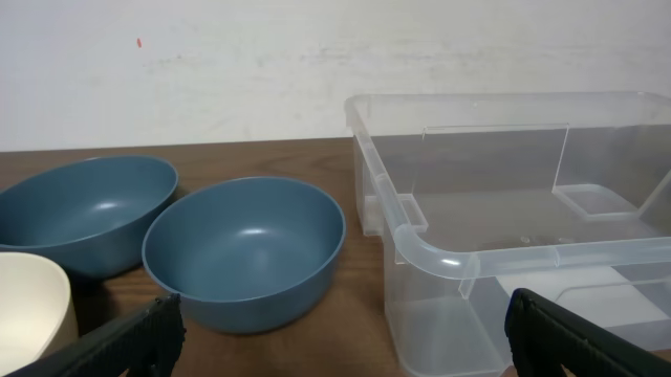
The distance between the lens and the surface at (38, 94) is 529 millimeters.
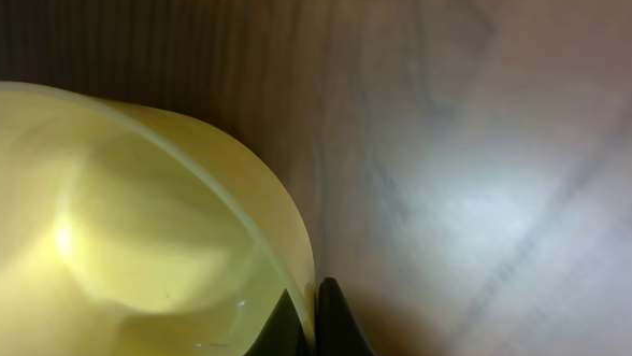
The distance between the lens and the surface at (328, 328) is 69 millimeters.
